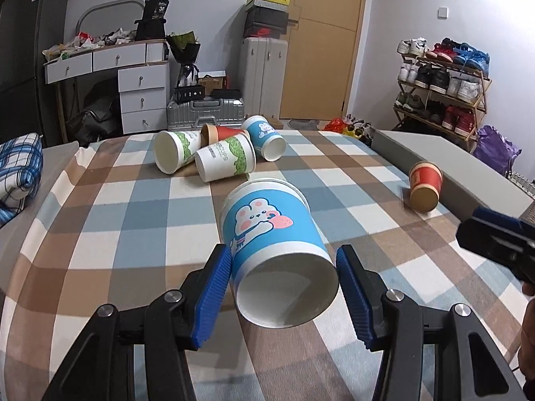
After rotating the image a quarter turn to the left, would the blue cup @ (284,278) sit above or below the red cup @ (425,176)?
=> below
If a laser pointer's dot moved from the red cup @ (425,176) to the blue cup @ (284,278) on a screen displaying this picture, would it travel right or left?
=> left
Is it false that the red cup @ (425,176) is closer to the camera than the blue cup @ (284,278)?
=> yes
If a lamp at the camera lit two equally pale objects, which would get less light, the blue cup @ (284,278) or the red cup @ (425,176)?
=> the red cup
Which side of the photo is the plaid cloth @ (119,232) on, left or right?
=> left
